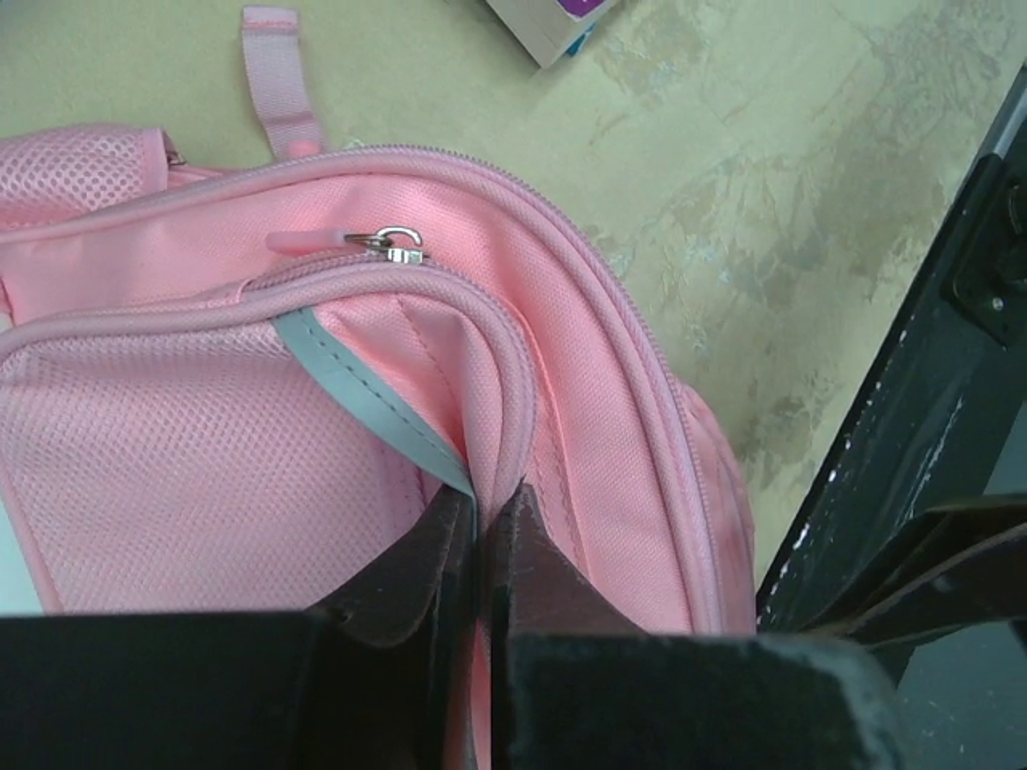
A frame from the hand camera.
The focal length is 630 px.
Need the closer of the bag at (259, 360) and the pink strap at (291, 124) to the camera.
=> The bag.
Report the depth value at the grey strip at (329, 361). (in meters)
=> 0.131 m.
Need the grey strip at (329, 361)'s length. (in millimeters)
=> 55 mm.
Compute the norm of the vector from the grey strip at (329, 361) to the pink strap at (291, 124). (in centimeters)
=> 22.9 cm.
